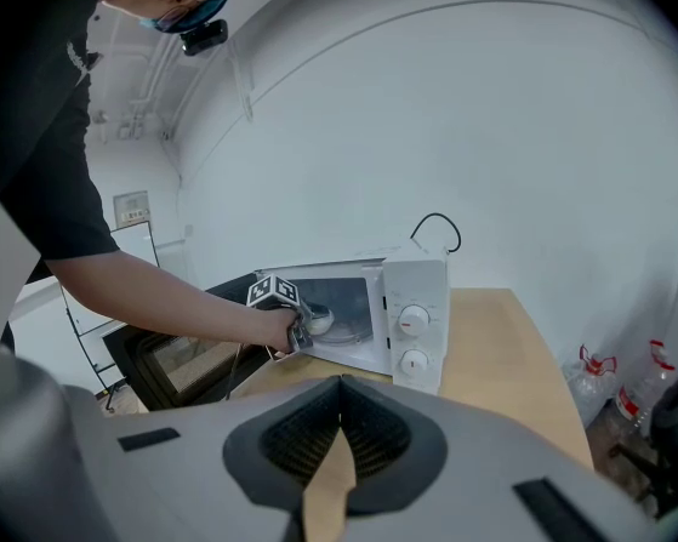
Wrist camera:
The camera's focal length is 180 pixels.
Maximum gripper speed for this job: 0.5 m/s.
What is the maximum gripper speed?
The maximum gripper speed is 0.5 m/s.
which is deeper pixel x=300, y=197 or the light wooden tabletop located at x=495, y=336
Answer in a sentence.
Pixel x=300, y=197, it's more distant.
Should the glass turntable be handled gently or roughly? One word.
Gently
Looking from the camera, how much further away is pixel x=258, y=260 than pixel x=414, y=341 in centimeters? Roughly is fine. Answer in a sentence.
The gap is 104 centimeters.
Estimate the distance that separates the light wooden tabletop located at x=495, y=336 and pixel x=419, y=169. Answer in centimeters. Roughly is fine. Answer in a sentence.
The distance is about 62 centimeters.
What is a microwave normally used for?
It is normally used for heating food and drinks.
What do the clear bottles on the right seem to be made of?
They seem to be made of plastic.
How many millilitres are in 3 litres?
There are 3000 millilitres in 3 litres.
